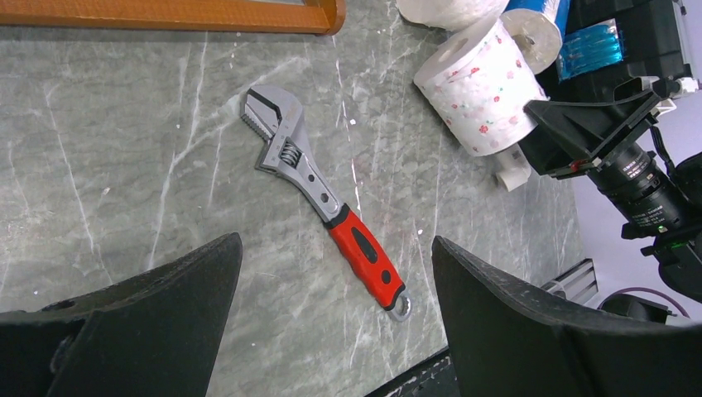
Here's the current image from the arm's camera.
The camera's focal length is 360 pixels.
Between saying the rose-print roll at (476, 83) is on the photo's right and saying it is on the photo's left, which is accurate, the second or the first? the first
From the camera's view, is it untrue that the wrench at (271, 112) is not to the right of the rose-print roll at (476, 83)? no
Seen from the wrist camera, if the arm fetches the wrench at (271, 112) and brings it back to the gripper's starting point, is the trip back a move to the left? no
